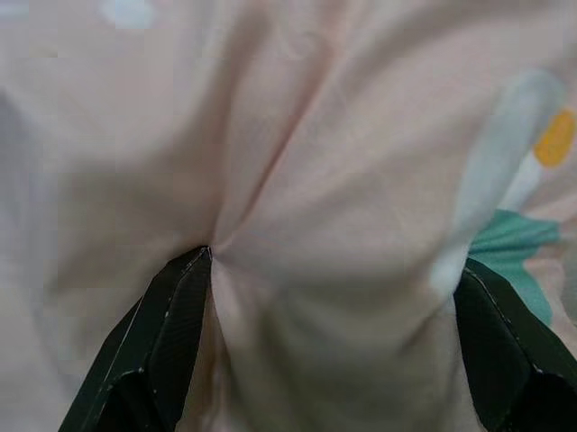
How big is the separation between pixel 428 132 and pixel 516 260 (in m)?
0.046

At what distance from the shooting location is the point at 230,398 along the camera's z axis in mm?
100

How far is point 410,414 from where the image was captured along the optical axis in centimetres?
9.3

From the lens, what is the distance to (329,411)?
9.6cm

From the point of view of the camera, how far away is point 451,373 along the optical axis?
0.092 m

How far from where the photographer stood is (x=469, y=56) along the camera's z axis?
0.261 feet

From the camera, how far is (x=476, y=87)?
78 millimetres

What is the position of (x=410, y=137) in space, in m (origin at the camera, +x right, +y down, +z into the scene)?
(0.025, -0.016, 0.076)

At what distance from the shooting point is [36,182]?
0.259 feet

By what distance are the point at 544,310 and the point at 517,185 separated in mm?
34

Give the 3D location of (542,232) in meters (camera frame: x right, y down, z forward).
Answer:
(0.063, 0.005, 0.091)

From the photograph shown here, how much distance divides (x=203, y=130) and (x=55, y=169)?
0.031 meters

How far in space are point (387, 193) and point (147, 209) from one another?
5.4 cm

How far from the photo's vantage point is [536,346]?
0.224 ft

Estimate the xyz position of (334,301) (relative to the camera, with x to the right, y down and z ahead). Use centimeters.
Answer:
(1.1, 2.1, 8.8)

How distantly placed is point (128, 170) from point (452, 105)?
7.0 centimetres

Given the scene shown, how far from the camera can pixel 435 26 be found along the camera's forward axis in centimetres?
7.8

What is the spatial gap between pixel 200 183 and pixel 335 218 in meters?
0.033

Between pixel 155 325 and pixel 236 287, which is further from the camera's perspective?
pixel 236 287
